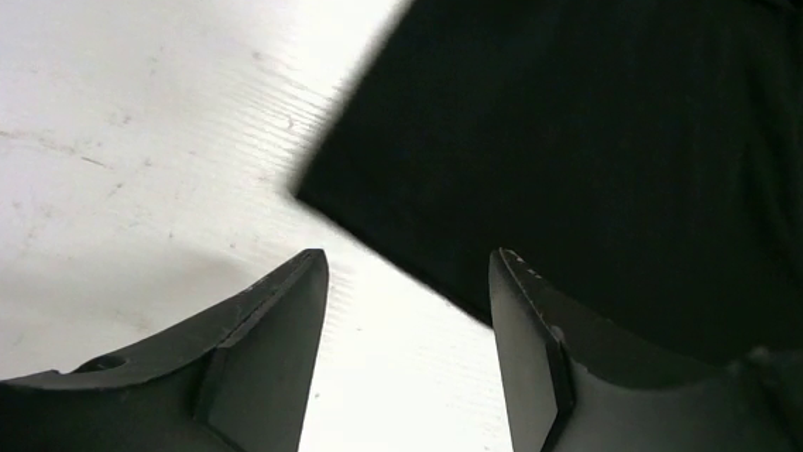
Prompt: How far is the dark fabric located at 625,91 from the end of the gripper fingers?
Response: 16.9 centimeters.

